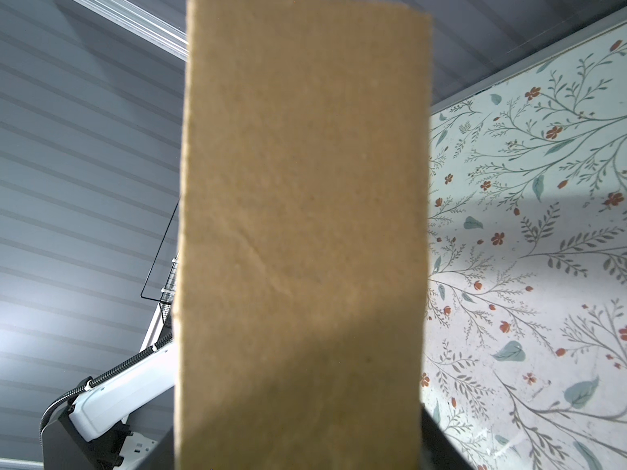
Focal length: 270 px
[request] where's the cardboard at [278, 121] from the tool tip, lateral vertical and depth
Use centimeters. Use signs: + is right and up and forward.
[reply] (-0.4, +8.0, -0.6)
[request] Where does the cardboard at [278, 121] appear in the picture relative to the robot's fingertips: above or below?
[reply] above
